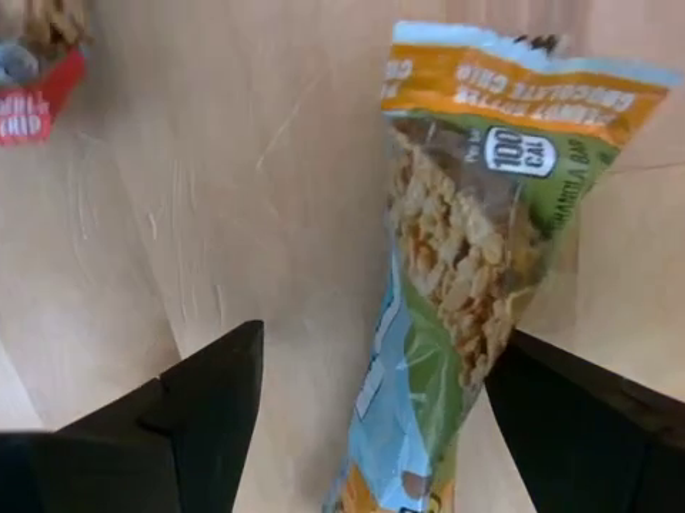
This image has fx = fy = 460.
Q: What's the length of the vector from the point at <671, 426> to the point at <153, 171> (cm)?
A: 9.1 cm
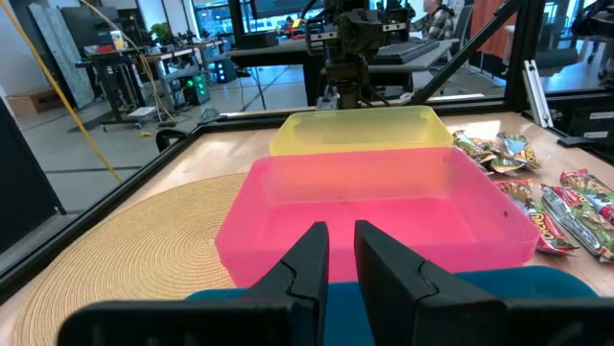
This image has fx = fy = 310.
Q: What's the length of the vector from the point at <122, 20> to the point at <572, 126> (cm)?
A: 486.1 cm
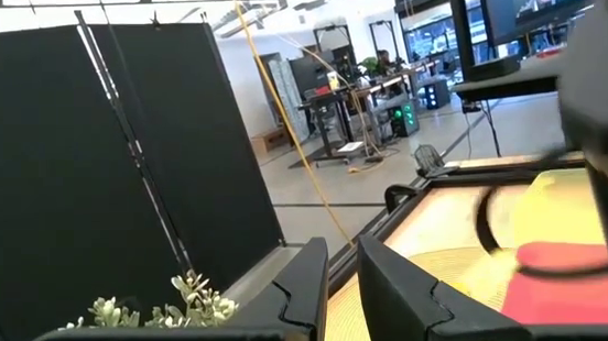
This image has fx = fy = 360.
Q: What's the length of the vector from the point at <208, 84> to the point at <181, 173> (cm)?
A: 69.9 cm
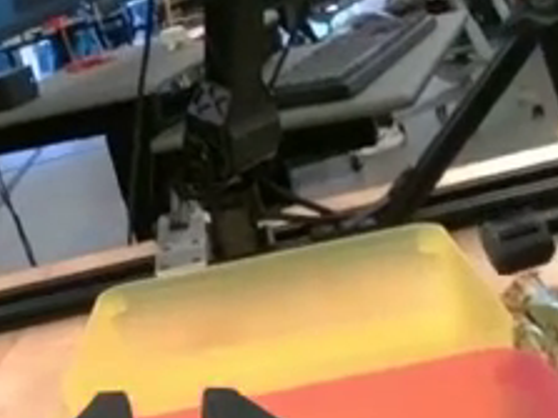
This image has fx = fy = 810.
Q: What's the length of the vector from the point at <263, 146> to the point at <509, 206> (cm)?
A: 21.8 cm
